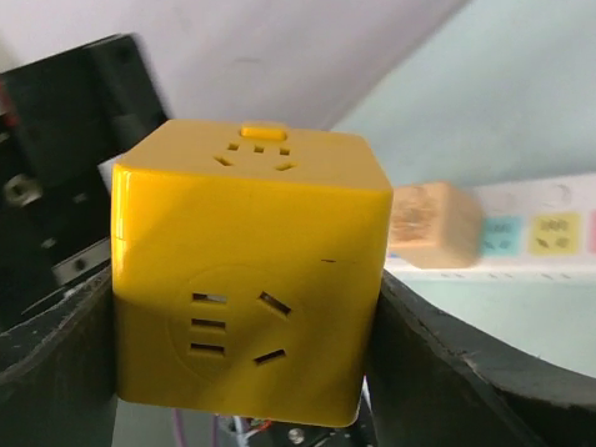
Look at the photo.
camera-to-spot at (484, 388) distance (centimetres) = 7.3
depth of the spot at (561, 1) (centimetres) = 53.8
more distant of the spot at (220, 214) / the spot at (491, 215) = spot at (491, 215)
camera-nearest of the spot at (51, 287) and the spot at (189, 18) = spot at (51, 287)
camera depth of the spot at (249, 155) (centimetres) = 11.9
